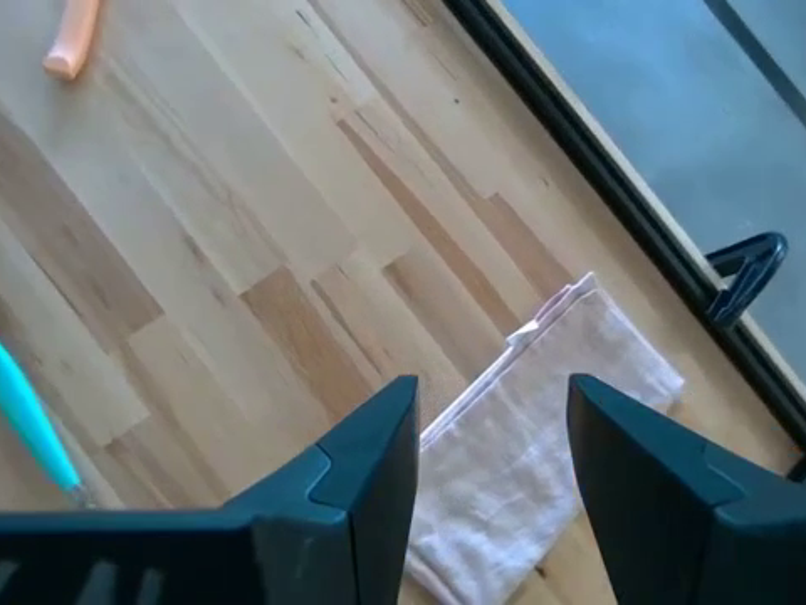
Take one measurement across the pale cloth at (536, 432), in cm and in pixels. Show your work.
True size ≈ 24.4 cm
Edge pixels: (413, 575), (631, 324)
Size in pixels = √((631 - 413)² + (575 - 324)²) = 332 px
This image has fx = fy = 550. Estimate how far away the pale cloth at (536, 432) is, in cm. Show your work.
Distance from the camera = focal length · true size / size in pixels = 550 · 24.4 / 332 = 40.4 cm
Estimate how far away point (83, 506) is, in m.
0.337
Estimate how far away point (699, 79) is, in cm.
160.1
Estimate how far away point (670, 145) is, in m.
1.532
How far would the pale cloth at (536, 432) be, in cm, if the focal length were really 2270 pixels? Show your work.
Distance from the camera = focal length · true size / size in pixels = 2270 · 24.4 / 332 = 166.8 cm
